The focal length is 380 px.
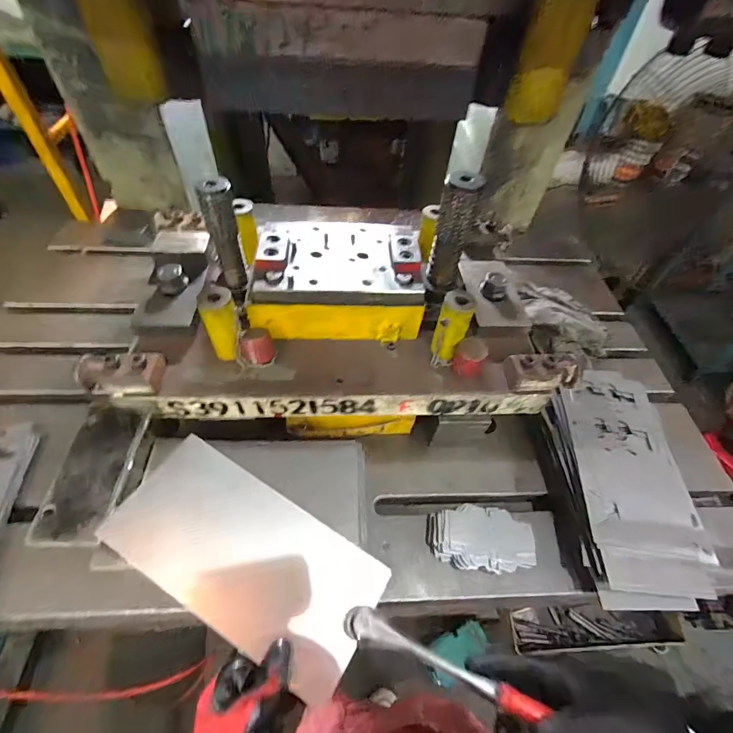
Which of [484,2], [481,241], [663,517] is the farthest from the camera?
[481,241]

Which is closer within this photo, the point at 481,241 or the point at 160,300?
the point at 160,300

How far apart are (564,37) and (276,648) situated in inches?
19.96

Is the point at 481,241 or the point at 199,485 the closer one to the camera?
the point at 199,485

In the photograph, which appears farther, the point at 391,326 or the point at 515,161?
the point at 515,161

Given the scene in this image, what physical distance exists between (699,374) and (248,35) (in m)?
2.801

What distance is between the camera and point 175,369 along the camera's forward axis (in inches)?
19.52

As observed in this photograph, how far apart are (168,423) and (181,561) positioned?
0.296 m

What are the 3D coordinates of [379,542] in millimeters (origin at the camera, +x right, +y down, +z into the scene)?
(17, 231, 498)

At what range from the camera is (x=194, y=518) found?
1.184 ft

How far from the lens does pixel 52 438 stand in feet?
2.122

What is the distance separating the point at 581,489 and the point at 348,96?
0.535 metres

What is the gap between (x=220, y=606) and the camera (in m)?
0.335

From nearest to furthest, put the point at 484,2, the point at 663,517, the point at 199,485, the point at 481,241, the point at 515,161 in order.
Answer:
the point at 484,2 < the point at 199,485 < the point at 663,517 < the point at 481,241 < the point at 515,161

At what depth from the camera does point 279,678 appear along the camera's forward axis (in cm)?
30.6

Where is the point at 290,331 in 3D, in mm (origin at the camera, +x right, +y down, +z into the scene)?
(-105, -48, 526)

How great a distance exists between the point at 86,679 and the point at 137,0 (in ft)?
5.643

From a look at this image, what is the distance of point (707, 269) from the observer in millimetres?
2137

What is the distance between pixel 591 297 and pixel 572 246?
0.961ft

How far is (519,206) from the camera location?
3.061 feet

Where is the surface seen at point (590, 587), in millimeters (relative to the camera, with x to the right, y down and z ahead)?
(286, 282, 485)

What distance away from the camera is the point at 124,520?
34.4 centimetres

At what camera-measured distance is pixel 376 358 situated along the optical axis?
1.723 feet
